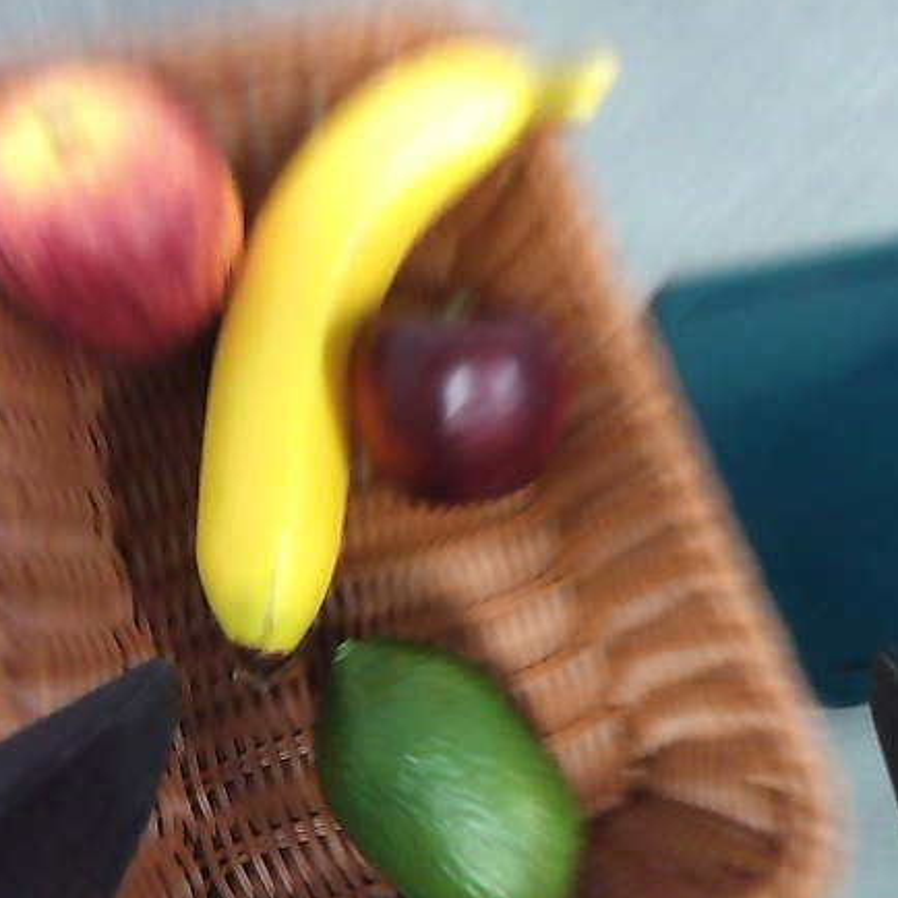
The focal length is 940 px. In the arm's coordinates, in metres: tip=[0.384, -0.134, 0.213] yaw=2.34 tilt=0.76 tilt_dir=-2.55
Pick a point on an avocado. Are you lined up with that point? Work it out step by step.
Avocado: at (445, 787)
Where the gripper would land if it went straight down: (453, 758)
Offset right in the image ≈ -0.001 m
Offset up in the image ≈ -0.007 m
Image right, in the arm's axes = (cos(yaw), sin(yaw)) = (cos(2.34), sin(2.34)) = (-0.696, 0.718)
Image up, in the arm's axes = (-sin(yaw), cos(yaw)) = (-0.718, -0.696)
Move = offset right · image right + offset up · image up = -0.001 · (-0.696, 0.718) + (-0.007) · (-0.718, -0.696) = (0.006, 0.004) m
New position = tip + move = (0.384, -0.134) + (0.006, 0.004) = (0.390, -0.130) m
Length of the move = √(0.006² + 0.004²) = 0.007 m
Lined up (within 0.02 m)? 0.007 < 0.02, so yes
